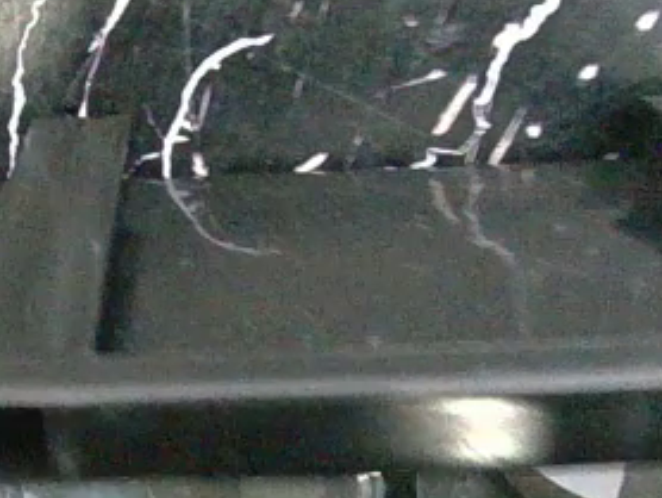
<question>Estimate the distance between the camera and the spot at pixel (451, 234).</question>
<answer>126 millimeters</answer>
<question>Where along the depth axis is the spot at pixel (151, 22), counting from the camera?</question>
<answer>136 millimeters</answer>
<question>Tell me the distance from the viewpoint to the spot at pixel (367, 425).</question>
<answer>77 millimeters</answer>
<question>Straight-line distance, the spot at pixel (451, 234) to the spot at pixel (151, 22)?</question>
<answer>53 millimeters</answer>
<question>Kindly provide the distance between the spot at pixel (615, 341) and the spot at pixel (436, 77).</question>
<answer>71 millimeters</answer>
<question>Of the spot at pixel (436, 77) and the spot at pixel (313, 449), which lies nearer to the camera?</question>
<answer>the spot at pixel (313, 449)</answer>
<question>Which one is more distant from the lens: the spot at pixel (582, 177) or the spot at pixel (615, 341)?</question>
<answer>the spot at pixel (582, 177)</answer>
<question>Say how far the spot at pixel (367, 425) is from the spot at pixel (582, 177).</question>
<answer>81 millimeters</answer>
